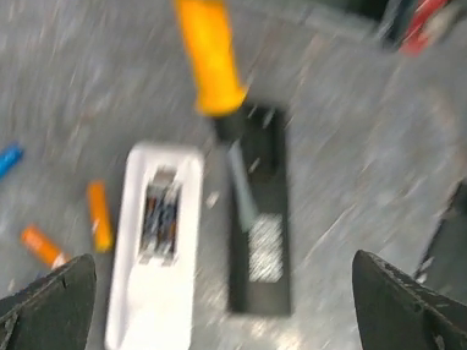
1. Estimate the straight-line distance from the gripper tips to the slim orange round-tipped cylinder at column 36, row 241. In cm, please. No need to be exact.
18
